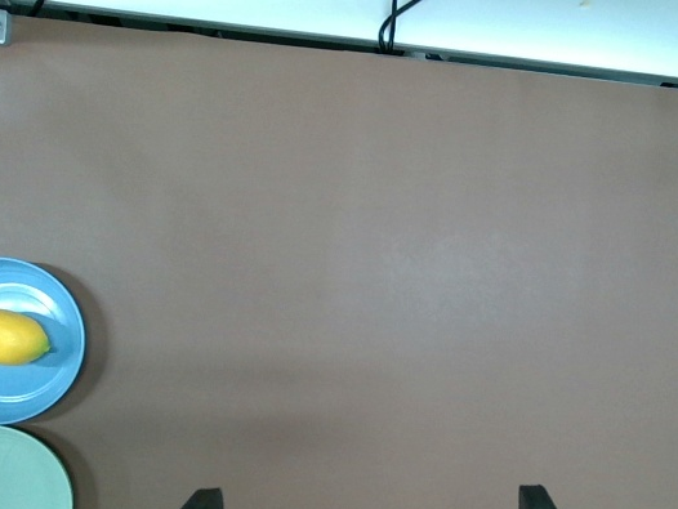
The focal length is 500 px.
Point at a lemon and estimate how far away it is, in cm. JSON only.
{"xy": [14, 339], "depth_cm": 55.6}
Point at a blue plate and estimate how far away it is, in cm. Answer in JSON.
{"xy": [59, 367], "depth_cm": 60.1}
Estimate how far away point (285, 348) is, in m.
0.63
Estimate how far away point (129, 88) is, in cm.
61.3
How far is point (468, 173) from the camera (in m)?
0.64
